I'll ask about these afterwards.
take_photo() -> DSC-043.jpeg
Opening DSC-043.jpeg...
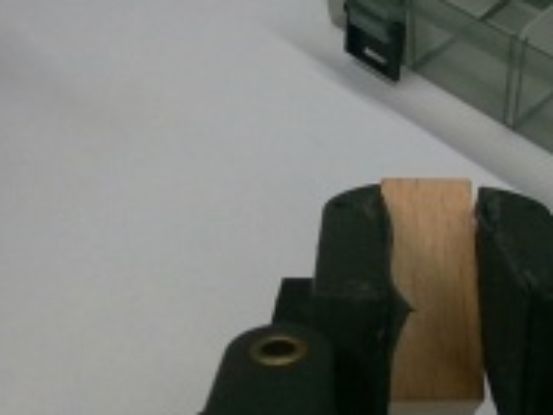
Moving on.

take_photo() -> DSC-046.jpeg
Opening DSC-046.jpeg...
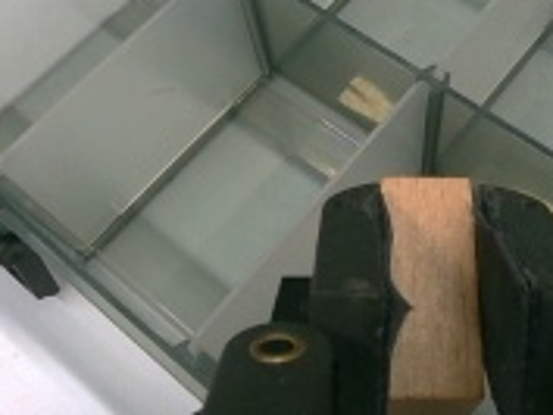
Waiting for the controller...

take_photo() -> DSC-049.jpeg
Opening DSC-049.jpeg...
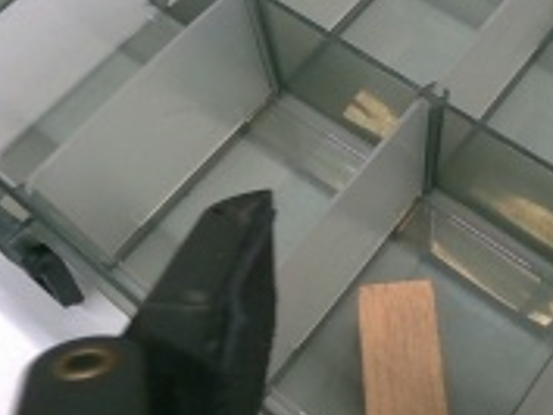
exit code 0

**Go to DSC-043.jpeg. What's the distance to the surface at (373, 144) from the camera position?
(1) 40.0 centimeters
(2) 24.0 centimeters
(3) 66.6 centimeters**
2

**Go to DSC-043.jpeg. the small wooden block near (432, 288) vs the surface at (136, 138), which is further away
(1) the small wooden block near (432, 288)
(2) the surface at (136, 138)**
2

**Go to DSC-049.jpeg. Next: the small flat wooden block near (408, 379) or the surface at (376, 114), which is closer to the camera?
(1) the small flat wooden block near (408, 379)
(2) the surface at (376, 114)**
1

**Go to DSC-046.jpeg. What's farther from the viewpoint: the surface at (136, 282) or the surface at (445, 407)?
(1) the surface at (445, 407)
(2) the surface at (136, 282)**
2

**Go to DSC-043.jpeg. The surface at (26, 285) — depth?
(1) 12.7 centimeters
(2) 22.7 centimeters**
2

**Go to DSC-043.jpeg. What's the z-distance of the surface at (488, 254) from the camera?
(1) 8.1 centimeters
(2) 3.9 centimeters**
1

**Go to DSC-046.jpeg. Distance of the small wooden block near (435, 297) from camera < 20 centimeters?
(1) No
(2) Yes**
2

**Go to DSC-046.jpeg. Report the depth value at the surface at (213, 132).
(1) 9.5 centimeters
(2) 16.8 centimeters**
2

